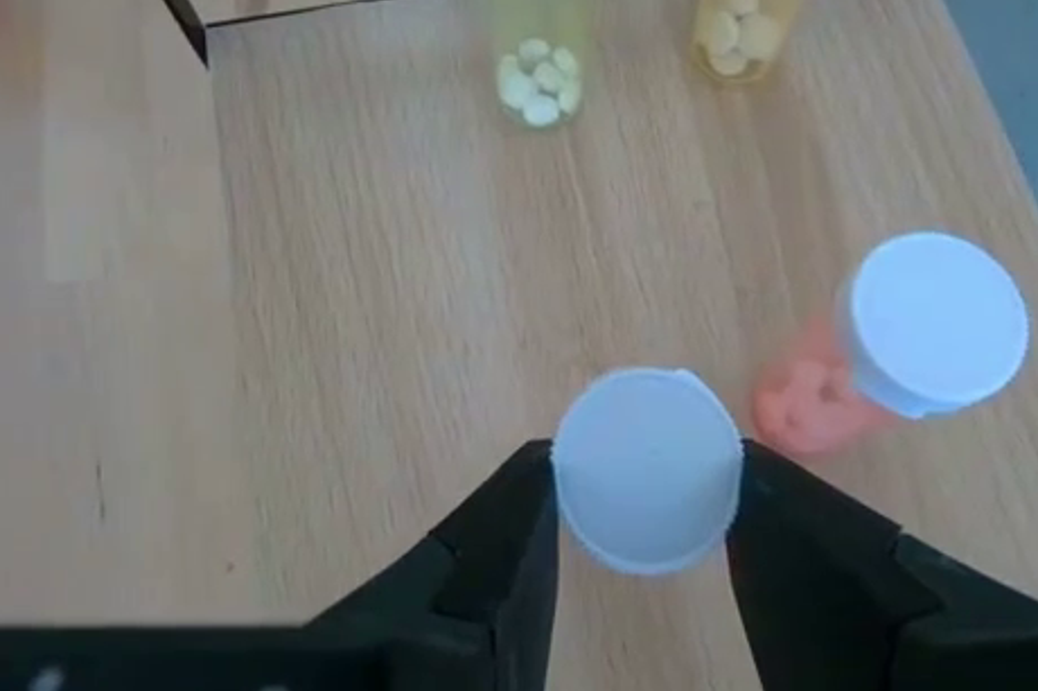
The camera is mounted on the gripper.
**Question:** Gust hitting the yellow bottle at pixel 757,30 on its outward-facing side: would it move right or left in the photo?
**Answer:** left

**Question:** If y coordinates were measured upward from the bottom edge of the photo, which of the yellow bottle at pixel 757,30 or the white cap at pixel 646,441 would have the smaller y?
**Answer:** the white cap

